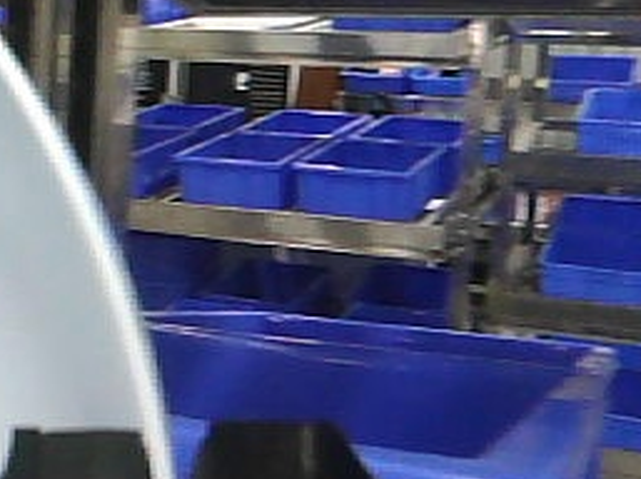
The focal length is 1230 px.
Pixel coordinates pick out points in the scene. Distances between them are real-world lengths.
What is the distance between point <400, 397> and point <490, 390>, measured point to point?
~5.2 cm
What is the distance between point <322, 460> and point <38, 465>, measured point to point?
~2.4 cm
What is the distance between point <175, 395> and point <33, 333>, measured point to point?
~65.4 cm
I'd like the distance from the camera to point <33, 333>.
~13.5 cm
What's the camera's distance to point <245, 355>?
~76.3 cm
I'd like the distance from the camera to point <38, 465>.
~10.5 cm
